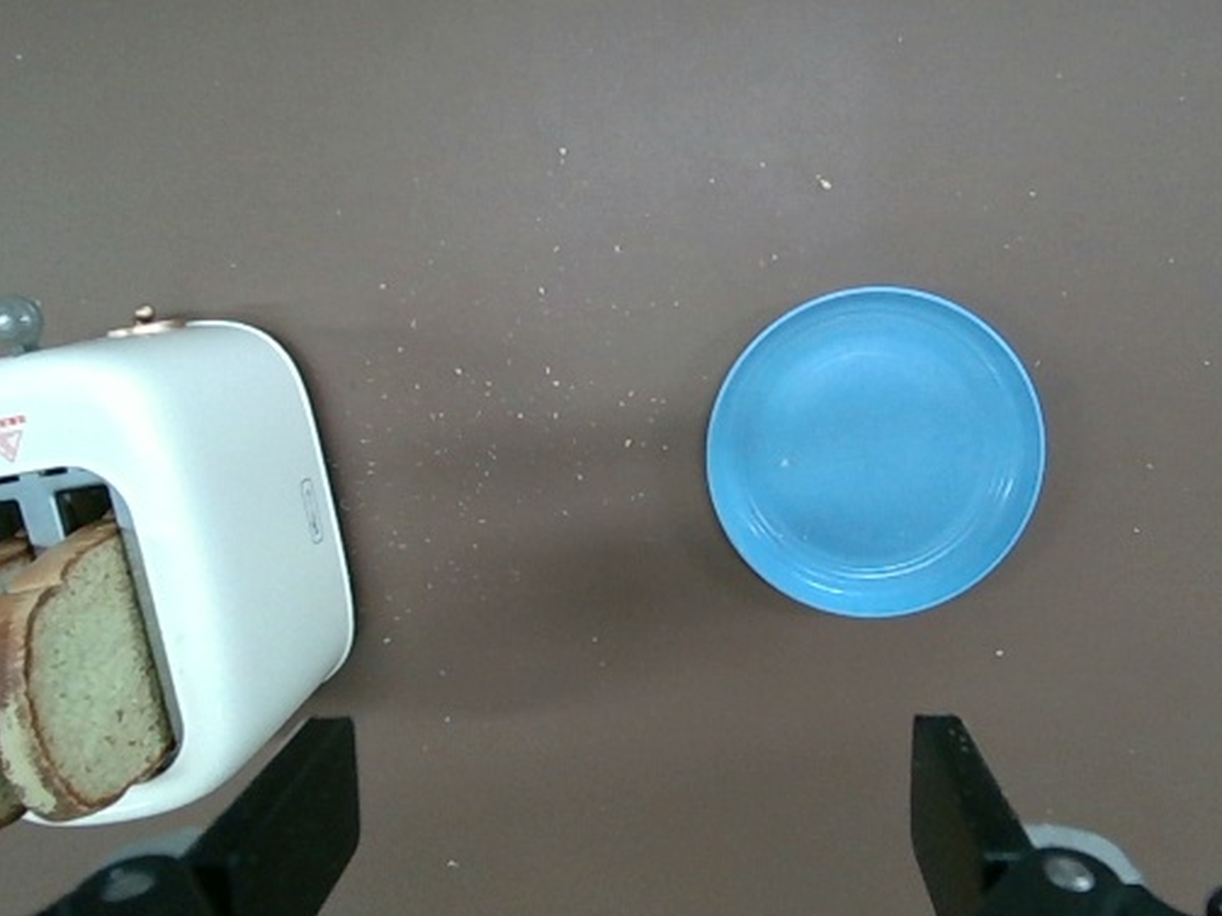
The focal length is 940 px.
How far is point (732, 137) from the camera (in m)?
0.55
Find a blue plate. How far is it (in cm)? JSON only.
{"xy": [875, 450], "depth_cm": 56.7}
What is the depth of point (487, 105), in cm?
54.5
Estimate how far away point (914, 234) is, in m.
0.56
